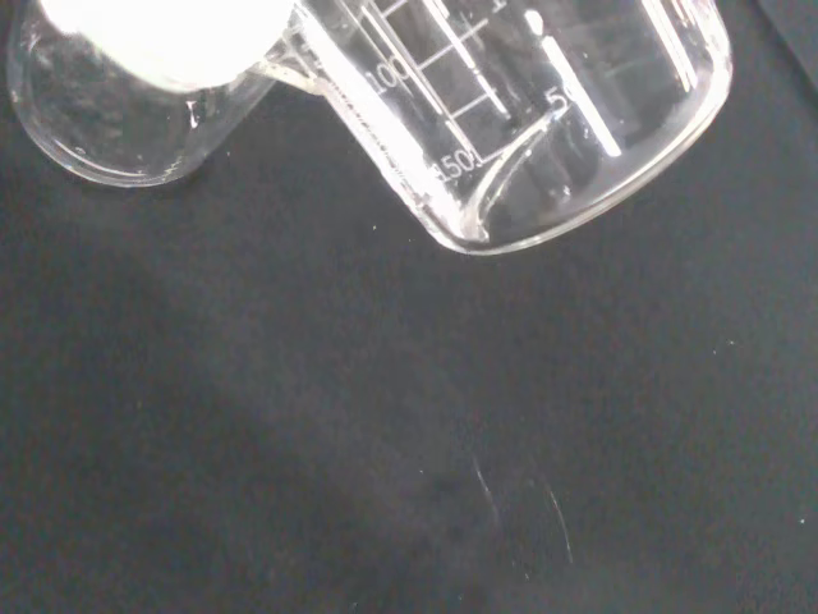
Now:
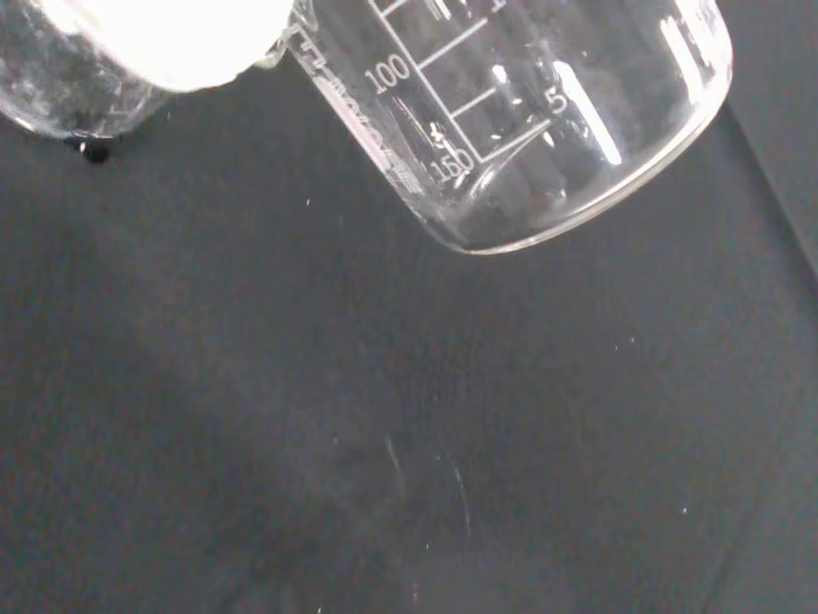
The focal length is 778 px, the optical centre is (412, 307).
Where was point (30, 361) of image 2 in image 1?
[107, 412]
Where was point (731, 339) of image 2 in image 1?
out of view
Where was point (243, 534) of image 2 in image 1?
[334, 575]
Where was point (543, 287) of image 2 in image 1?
[628, 292]
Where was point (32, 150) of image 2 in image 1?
[91, 198]
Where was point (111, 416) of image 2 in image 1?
[192, 462]
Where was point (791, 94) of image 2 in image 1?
out of view
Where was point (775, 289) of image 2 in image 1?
out of view
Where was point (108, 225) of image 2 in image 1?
[175, 268]
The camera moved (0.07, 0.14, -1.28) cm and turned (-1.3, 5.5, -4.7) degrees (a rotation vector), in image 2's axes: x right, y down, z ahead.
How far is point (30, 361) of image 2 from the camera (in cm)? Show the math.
Same point in image 1: (107, 412)
Lens distortion: small
Corrected for the turn = (107, 412) rotated by (1.3, -5.5, 4.7) degrees = (11, 369)
Shift in x = 11 − 30 = -19 px
Pixels from centre = 11 − 412 = -401 px
Depth = (focal length × move right − pixels from centre × move ahead) / shift = (778 × 0.07 − (-401) × (-1.28)) / (-19) = (54.46 − 513.28) / (-19) = -458.82 / (-19) = 24.1 cm
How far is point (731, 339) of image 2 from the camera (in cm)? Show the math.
Same point in image 1: out of view, so can't triangulate
Depth by eye ≈ 47.0 cm
